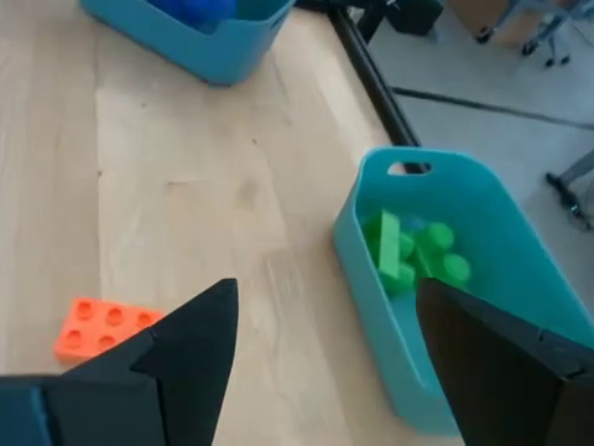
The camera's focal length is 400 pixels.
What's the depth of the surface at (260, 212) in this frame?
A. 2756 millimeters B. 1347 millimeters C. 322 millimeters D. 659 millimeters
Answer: C
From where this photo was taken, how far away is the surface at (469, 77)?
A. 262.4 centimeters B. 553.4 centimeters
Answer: A
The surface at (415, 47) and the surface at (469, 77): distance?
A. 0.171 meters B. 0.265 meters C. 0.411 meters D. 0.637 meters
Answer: C
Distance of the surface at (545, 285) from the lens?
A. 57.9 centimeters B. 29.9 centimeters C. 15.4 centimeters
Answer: B
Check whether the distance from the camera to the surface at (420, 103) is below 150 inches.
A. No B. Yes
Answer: B
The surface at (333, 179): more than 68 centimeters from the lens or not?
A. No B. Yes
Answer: A
